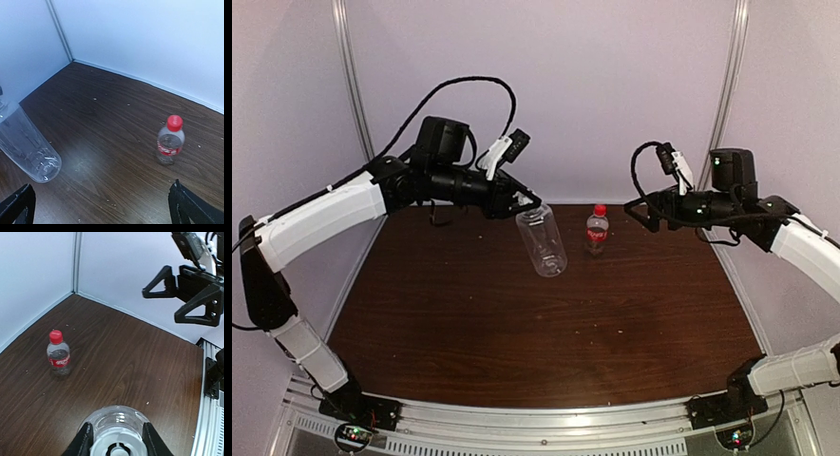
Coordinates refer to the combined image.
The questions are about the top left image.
- the red-labelled bottle at (170, 140) lateral offset from jaws: 5.7 inches to the right
- gripper tip distance to the plain bottle at (20, 140): 6.5 inches
- fingertip plane to the red-labelled bottle at (170, 140): 7.6 inches
